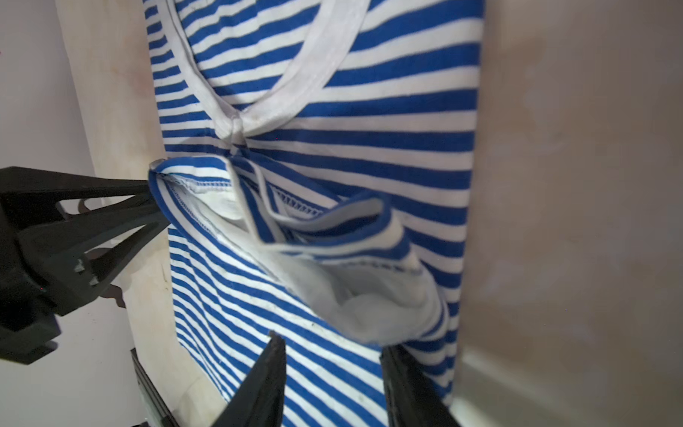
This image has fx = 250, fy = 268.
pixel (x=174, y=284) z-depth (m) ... 0.23
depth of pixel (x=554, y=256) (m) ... 0.06
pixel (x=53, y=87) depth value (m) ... 0.42
